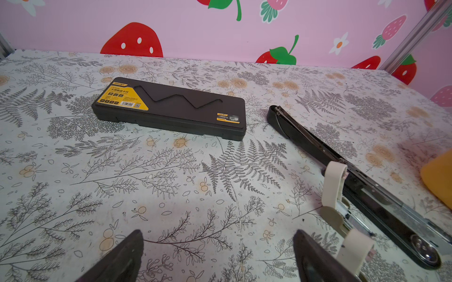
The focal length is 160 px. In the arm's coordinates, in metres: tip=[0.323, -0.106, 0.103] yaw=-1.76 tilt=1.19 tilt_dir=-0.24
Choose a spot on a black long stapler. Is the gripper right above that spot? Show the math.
Black long stapler: at (303, 141)
Spot straight below the gripper: (207, 263)
Offset right in the picture ≈ 0.157 m
Offset up in the picture ≈ 0.160 m
Picture right, in the arm's axes = (cos(yaw), sin(yaw)) = (cos(-1.76), sin(-1.76)) = (-0.188, -0.982)
Picture up, in the arm's axes = (-sin(yaw), cos(yaw)) = (0.982, -0.188)
Move = offset right · picture right + offset up · picture up = 0.157 · (-0.188, -0.982) + 0.160 · (0.982, -0.188) = (0.128, -0.184) m
Target = tip + move = (0.323, -0.106) + (0.128, -0.184) = (0.451, -0.290) m
Distance to move = √(0.128² + (-0.184)²) = 0.224 m
Lined up (within 0.02 m)? 0.224 ≥ 0.02, so no
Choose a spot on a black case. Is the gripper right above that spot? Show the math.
Black case: at (171, 107)
Spot straight below the gripper: (207, 263)
Offset right in the picture ≈ -0.071 m
Offset up in the picture ≈ 0.199 m
Picture right, in the arm's axes = (cos(yaw), sin(yaw)) = (cos(-1.76), sin(-1.76)) = (-0.188, -0.982)
Picture up, in the arm's axes = (-sin(yaw), cos(yaw)) = (0.982, -0.188)
Move = offset right · picture right + offset up · picture up = -0.071 · (-0.188, -0.982) + 0.199 · (0.982, -0.188) = (0.209, 0.032) m
Target = tip + move = (0.323, -0.106) + (0.209, 0.032) = (0.532, -0.074) m
Distance to move = √(0.209² + 0.032²) = 0.211 m
Lined up (within 0.02 m)? 0.211 ≥ 0.02, so no
